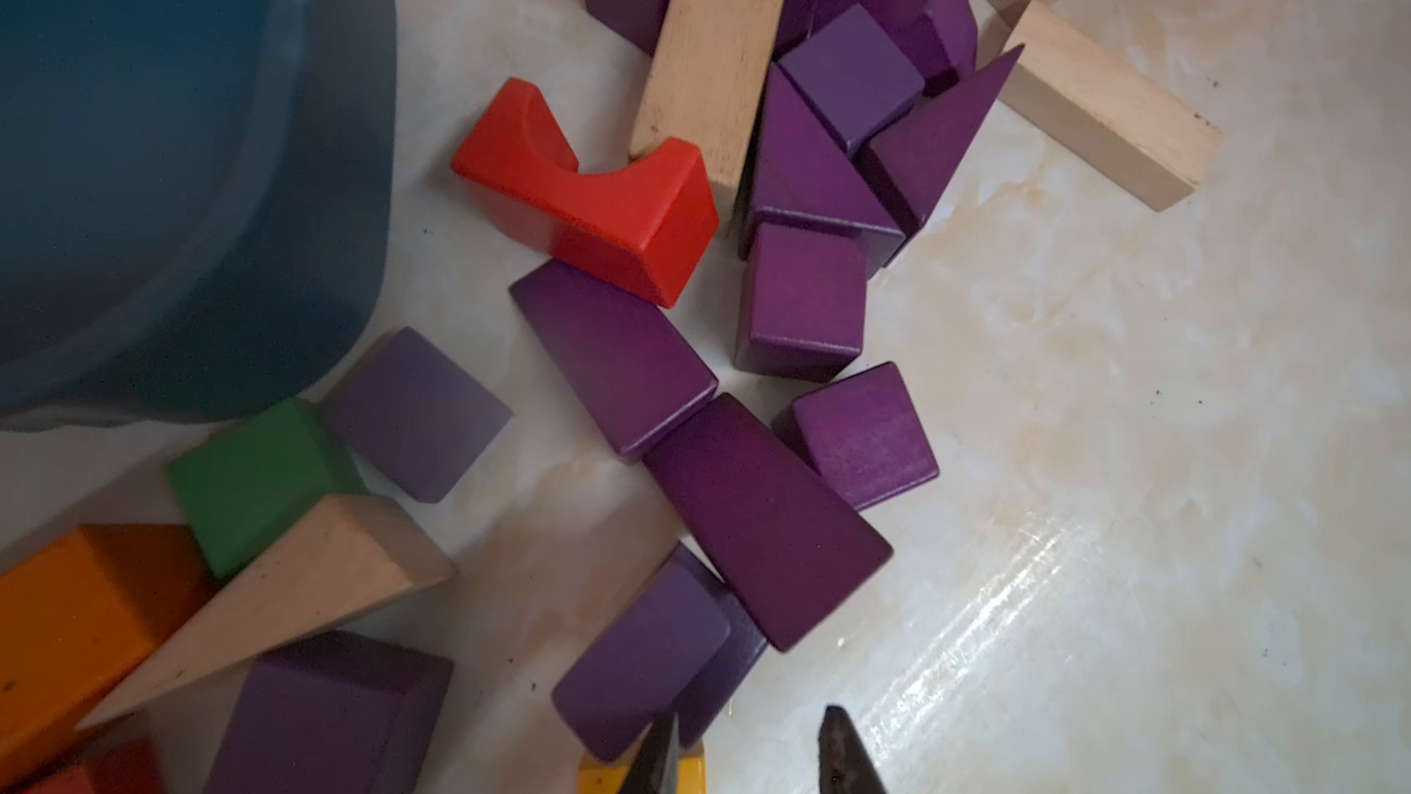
1. Suppose the fingers open to 0.8 inches. Is the purple cube @ (412, 413) narrow enough to slip between them?
Options: Yes | No
No
2. To reach the purple cube @ (412, 413), which way would the orange block @ (631, 224) need to slide across the image, right or left?
Options: right | left
left
3. Up or down in the image: which way must the purple cube @ (412, 413) move to reach the orange block @ (631, 224)?
Options: up | down
up
